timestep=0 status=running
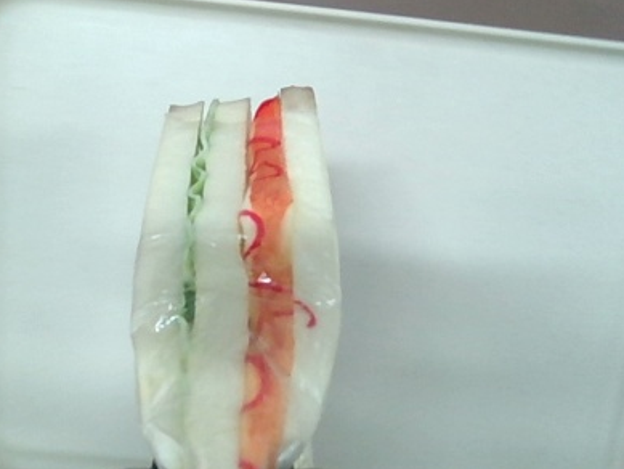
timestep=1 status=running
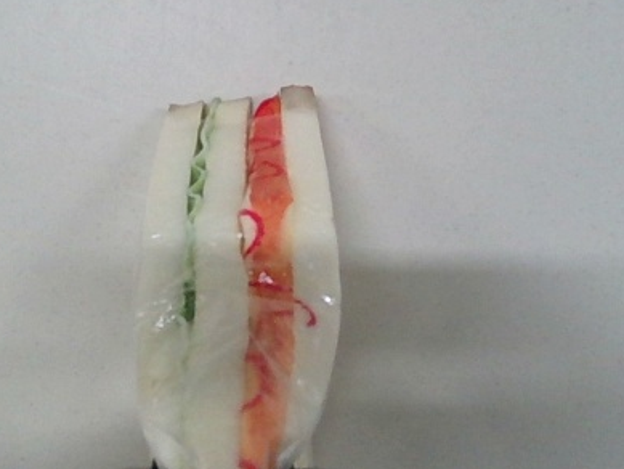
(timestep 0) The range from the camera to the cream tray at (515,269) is 33.8 centimeters.
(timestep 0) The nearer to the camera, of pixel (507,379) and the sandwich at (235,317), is the sandwich at (235,317).
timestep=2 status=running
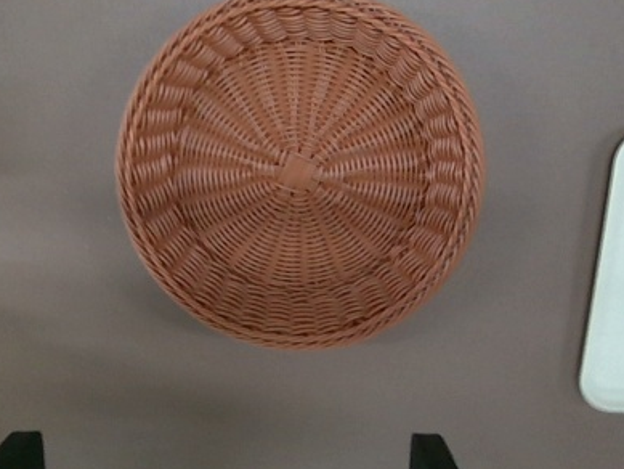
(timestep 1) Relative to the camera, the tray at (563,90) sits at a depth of 21.5 centimeters.
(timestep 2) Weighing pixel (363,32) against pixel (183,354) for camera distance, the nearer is pixel (363,32).
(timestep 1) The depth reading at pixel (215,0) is 20.3 centimeters.
